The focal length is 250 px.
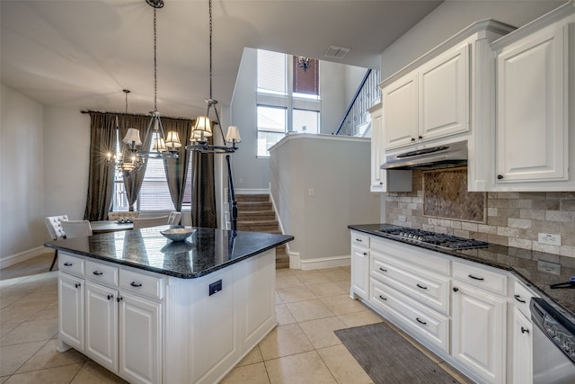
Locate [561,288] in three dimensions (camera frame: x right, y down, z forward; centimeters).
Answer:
(126, 44, 116)

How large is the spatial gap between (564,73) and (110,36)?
13.3 ft

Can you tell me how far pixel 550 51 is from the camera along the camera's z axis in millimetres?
1479

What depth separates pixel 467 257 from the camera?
1679mm

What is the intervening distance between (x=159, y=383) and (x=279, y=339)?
1.08 m

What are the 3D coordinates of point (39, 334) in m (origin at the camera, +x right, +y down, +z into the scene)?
(-2.35, 1.35, 2.39)

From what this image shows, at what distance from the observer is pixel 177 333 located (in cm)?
149

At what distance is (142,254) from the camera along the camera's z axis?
5.89 feet

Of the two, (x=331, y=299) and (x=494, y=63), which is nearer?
(x=494, y=63)

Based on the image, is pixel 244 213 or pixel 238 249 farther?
pixel 244 213

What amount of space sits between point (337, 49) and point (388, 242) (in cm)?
250

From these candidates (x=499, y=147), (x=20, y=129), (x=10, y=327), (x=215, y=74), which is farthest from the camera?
(x=20, y=129)

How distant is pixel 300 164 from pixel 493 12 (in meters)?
2.87

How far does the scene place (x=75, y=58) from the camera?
343cm

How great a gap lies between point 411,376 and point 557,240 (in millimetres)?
1359

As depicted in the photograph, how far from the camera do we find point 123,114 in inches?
225

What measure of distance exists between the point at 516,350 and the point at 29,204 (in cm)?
722

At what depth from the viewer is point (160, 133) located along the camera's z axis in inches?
127

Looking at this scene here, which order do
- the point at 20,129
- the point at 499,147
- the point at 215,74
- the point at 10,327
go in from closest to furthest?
the point at 499,147
the point at 10,327
the point at 215,74
the point at 20,129

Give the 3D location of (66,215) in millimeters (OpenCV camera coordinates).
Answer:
(-4499, 475, 5129)

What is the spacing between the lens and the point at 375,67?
12.4 ft

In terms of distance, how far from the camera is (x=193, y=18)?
8.69 ft

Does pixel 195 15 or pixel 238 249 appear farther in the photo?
pixel 195 15
